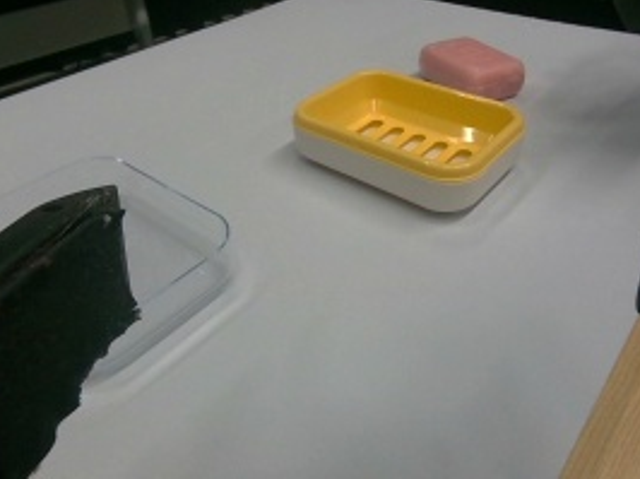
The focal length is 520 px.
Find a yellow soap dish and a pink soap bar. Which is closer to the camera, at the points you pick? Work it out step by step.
Yellow soap dish: pixel (422, 138), depth: about 35.2 cm
Pink soap bar: pixel (463, 63), depth: about 40.7 cm
Compare the depths: 35.2 < 40.7
Closer: yellow soap dish
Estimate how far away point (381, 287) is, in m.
0.256
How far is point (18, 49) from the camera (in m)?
1.744
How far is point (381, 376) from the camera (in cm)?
21.5
